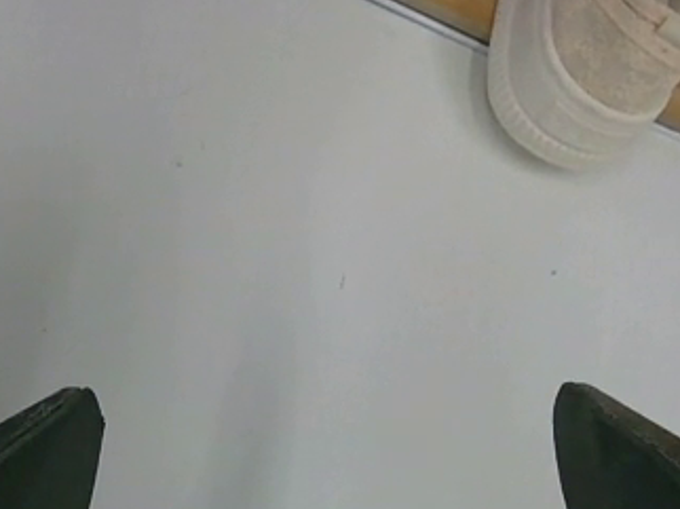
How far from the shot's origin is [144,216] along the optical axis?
33.8cm

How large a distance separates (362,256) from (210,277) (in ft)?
0.228

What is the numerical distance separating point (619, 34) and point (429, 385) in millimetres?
165

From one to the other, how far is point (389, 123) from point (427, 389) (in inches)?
4.96

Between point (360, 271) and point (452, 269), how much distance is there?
46 mm

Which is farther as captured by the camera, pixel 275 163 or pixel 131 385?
pixel 275 163

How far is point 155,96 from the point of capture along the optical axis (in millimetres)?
355

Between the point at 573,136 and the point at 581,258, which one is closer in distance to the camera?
the point at 573,136

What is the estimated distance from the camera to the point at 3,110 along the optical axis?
1.084ft

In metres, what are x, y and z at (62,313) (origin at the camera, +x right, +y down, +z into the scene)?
(-0.107, 0.023, 0.314)

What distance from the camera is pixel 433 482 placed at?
34.7cm

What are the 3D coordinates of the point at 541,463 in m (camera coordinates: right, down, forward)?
(0.090, 0.094, 0.367)

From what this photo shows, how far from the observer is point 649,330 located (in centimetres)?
41.1

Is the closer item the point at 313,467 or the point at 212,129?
the point at 313,467

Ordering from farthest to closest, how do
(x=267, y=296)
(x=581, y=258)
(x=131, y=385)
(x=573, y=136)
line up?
(x=581, y=258) > (x=573, y=136) > (x=267, y=296) > (x=131, y=385)

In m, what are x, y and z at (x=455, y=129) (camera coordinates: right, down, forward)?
(0.056, -0.060, 0.406)

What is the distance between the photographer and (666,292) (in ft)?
1.384

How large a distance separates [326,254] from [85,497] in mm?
229

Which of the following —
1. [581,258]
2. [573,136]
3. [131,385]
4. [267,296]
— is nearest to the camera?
[131,385]

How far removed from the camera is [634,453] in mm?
110

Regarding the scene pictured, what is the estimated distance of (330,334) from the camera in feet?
1.150

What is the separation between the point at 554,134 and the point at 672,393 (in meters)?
0.142

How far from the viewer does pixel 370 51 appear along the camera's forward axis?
0.402 m
